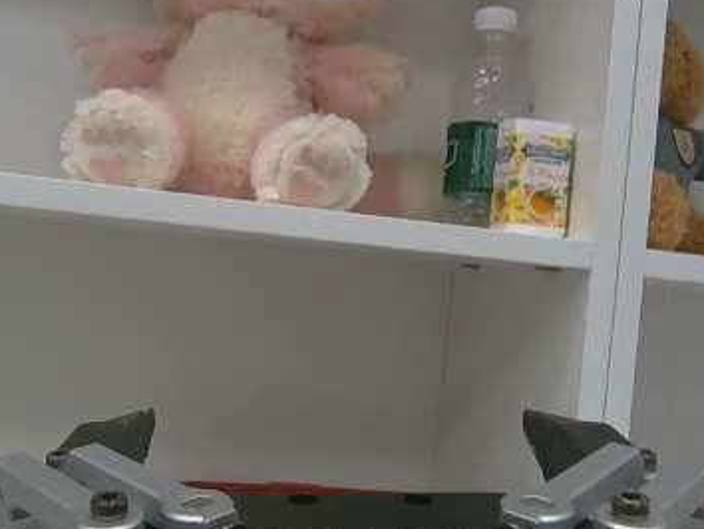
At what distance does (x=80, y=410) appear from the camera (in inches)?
25.85

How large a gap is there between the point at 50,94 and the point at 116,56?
121 millimetres

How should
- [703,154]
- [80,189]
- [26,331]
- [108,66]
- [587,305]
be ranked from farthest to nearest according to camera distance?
[703,154], [26,331], [108,66], [587,305], [80,189]

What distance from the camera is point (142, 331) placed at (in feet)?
2.188

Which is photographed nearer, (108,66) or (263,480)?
(108,66)

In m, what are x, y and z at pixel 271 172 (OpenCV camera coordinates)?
(-0.051, -0.057, 0.481)

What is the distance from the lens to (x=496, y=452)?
2.014ft

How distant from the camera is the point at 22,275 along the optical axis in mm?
642

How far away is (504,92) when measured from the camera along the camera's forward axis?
59.5 centimetres

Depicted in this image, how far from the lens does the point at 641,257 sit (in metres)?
0.515

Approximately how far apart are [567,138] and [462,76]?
0.363 feet

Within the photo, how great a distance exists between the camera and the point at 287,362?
2.292 feet

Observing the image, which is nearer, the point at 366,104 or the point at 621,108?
the point at 621,108

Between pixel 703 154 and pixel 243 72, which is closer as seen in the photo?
pixel 243 72

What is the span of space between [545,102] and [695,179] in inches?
8.74

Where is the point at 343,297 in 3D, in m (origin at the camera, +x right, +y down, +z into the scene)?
(-0.009, 0.029, 0.710)

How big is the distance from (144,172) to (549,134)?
270mm

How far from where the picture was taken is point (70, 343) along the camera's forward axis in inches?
25.69

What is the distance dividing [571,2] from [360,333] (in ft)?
1.078

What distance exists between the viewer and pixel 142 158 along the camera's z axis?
1.543ft

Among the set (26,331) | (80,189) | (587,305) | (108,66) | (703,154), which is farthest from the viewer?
(703,154)

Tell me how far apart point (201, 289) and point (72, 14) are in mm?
261

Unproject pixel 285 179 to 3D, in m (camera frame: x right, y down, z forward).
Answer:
(-0.042, -0.052, 0.478)
